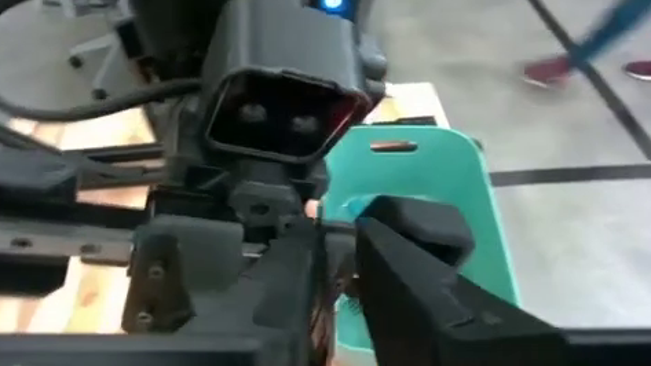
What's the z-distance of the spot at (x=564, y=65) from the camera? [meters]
About 2.041 meters
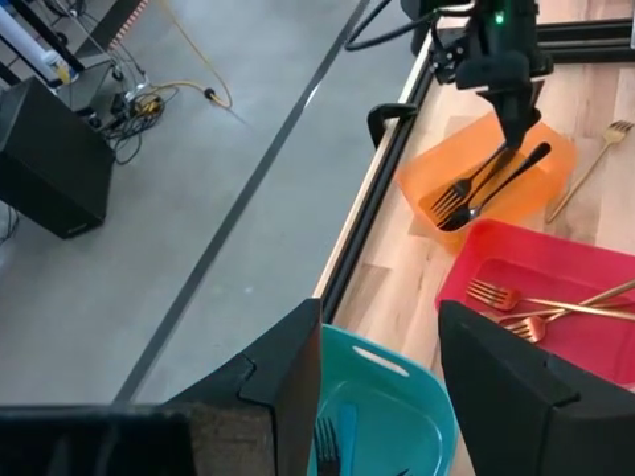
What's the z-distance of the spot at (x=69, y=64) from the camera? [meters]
About 3.257 meters
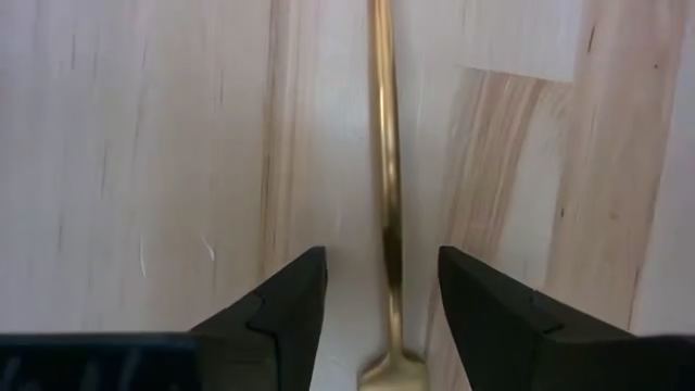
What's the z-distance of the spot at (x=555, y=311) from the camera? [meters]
About 0.065 meters
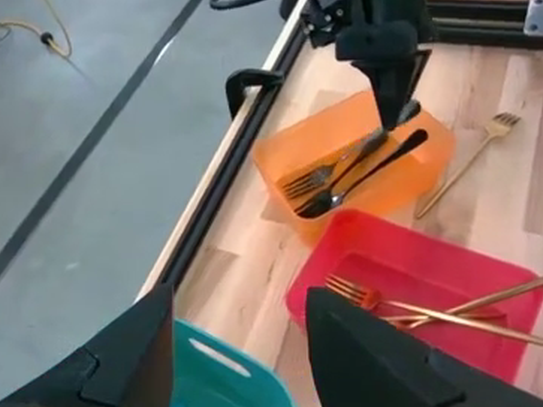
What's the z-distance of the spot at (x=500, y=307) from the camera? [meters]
About 0.445 meters
